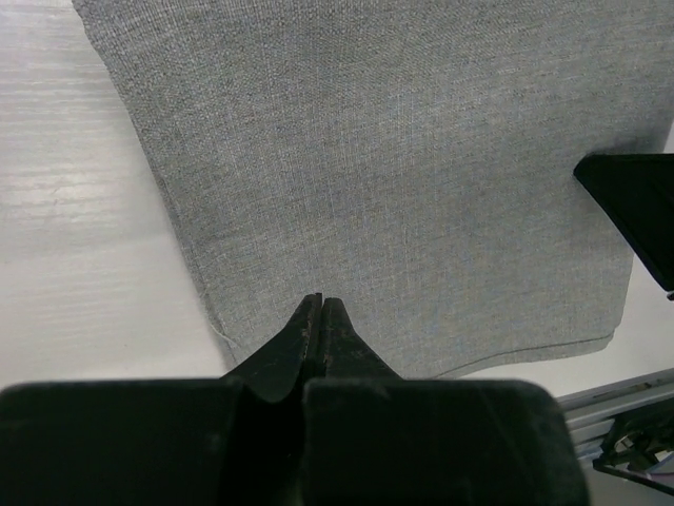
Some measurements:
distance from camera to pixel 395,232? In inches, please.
8.1
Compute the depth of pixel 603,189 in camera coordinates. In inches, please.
8.2
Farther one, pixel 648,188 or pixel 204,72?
pixel 648,188
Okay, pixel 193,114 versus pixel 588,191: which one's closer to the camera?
pixel 193,114
